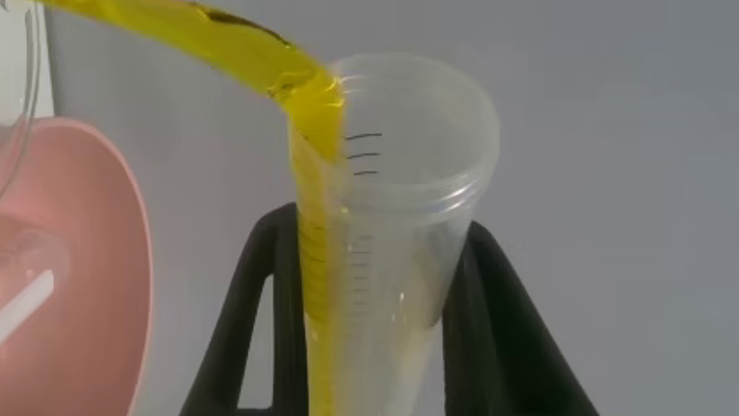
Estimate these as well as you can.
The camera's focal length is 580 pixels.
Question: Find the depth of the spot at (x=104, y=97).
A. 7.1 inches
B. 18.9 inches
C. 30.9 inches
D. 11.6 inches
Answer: D

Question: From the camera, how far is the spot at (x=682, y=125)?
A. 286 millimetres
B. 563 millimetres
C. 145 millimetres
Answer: A

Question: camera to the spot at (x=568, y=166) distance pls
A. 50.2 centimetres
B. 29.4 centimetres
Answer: B

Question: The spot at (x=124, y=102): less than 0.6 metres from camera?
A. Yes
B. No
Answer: A

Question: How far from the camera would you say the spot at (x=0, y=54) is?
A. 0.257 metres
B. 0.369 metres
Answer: A

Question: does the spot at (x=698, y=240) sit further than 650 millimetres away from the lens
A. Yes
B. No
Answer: B

